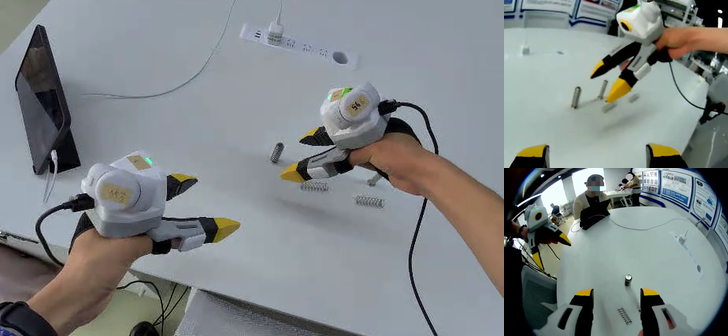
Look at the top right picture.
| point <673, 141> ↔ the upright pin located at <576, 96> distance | 0.287 m |
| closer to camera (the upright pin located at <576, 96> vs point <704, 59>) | the upright pin located at <576, 96> |
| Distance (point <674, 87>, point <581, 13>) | 2.183 m |
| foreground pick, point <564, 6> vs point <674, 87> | point <674, 87> |
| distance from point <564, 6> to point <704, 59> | 5.642 m |
